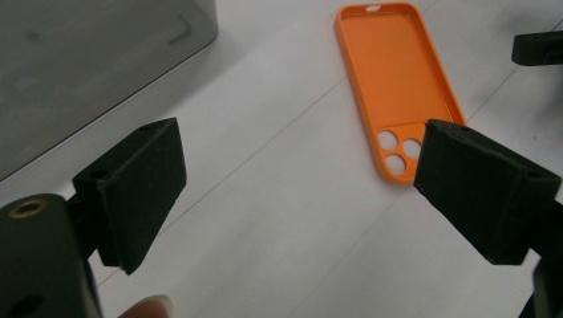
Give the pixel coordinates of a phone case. [400, 86]
